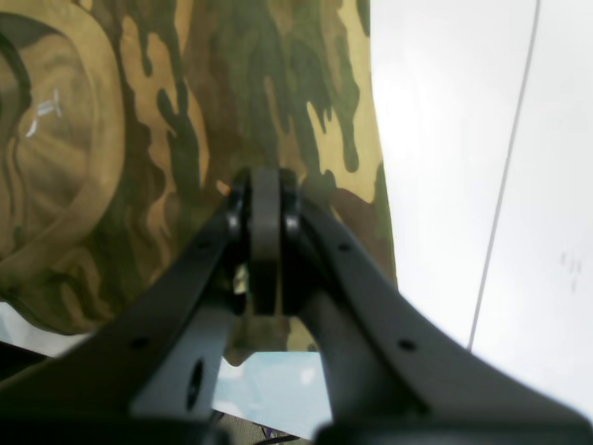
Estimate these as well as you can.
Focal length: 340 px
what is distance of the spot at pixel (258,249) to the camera 91 millimetres
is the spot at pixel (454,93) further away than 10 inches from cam No
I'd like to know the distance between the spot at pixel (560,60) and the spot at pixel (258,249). 171 millimetres
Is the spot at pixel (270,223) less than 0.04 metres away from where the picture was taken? No
